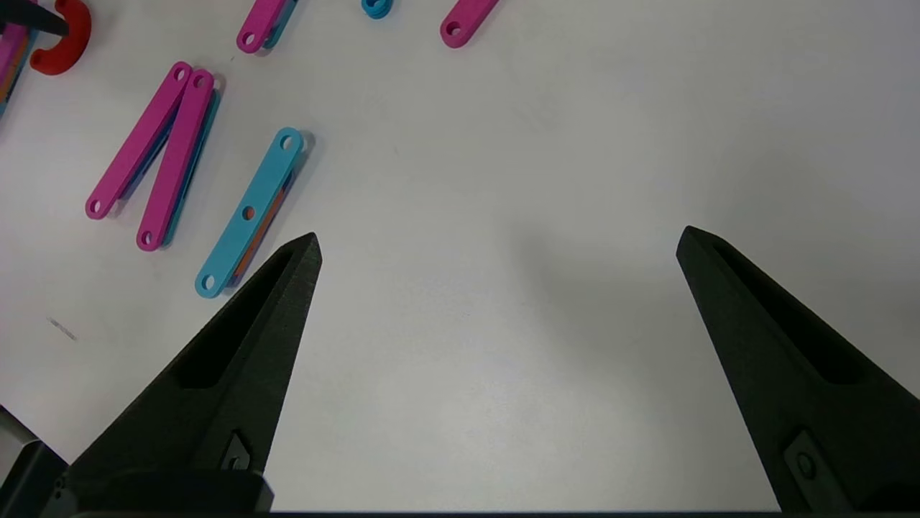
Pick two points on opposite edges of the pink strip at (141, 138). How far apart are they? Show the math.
Real size ≈ 12.9 cm
Edges: (91, 218), (189, 65)
Apparent size = √((189 - 91)² + (218 - 65)²) = 182 px
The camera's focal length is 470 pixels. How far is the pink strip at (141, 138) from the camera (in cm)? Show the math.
Depth = focal length × real size / apparent size = 470 × 12.9 / 182 = 33.3 cm
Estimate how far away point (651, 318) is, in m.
0.23
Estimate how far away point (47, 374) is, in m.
0.34
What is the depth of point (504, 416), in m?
0.24
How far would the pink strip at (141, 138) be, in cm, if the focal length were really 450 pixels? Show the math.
Depth = focal length × real size / apparent size = 450 × 12.9 / 182 = 31.9 cm
